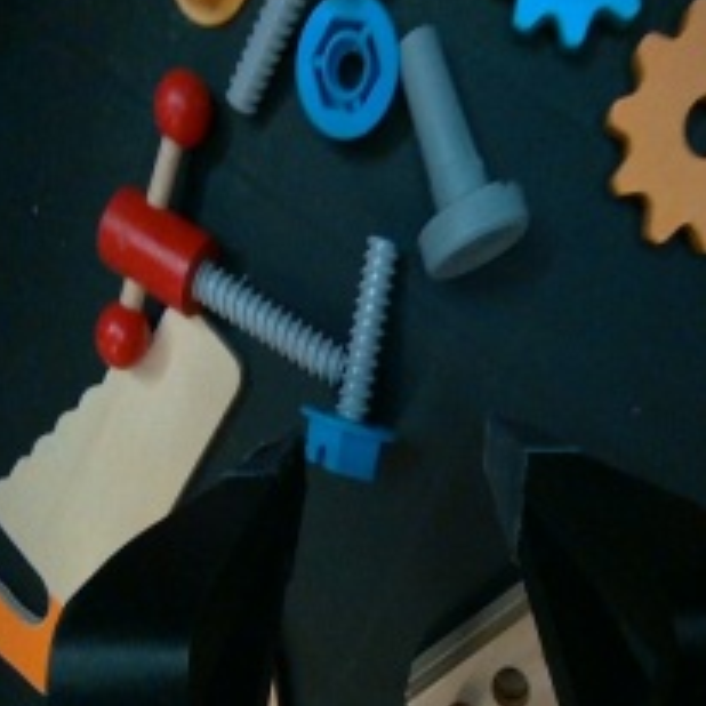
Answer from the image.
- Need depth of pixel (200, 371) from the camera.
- Seen from the camera, pixel (200, 371) lies at a depth of 20.8 cm.
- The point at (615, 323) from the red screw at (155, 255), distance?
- The red screw at (155, 255) lies at a distance from the point at (615, 323) of about 15.5 cm.
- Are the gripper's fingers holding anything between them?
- No, the gripper's fingers are open and empty.
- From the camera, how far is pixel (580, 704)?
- The z-distance from the camera to pixel (580, 704) is 9.7 cm.
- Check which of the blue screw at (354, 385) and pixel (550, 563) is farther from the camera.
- Seen from the camera, of the blue screw at (354, 385) and pixel (550, 563) the further one is the blue screw at (354, 385).
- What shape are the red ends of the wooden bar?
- Round, like balls
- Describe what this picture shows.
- Toy tools and hardware, including screws, gears and a wooden saw, lie scattered on a dark surface in front of two black gripper fingers.
